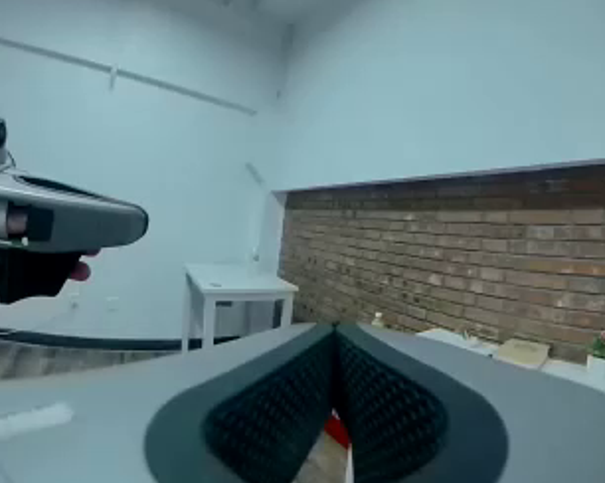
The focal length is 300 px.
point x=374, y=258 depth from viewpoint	168 cm
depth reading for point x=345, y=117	175 cm
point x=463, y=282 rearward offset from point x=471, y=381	112 cm
